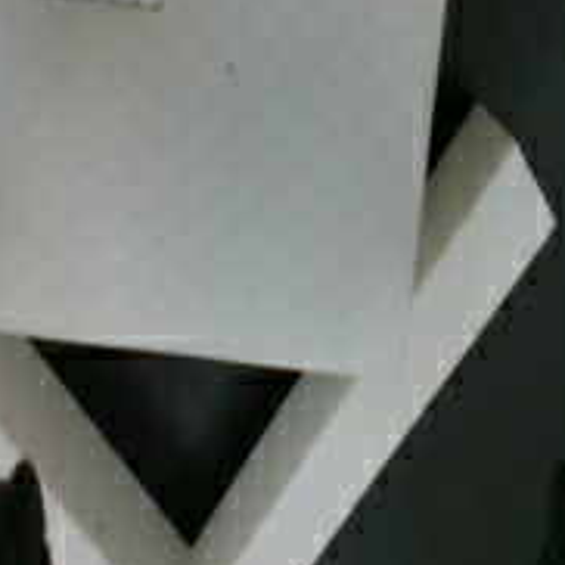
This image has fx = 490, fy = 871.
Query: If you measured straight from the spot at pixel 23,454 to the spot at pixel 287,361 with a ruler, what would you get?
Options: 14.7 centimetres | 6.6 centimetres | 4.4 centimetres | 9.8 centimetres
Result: 9.8 centimetres
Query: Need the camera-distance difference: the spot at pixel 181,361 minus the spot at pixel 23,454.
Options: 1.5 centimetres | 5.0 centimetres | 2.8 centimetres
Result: 2.8 centimetres
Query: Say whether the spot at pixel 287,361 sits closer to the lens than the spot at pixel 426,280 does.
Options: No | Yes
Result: Yes
